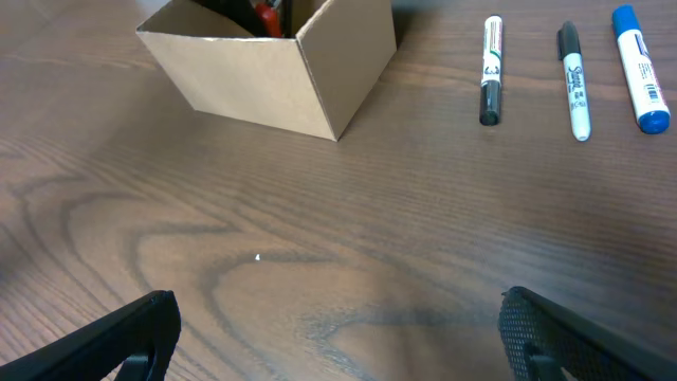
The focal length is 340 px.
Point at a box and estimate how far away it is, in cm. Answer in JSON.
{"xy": [290, 84], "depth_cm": 26.0}
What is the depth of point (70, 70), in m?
0.563
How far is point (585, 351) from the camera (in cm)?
6.4
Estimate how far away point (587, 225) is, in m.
0.201
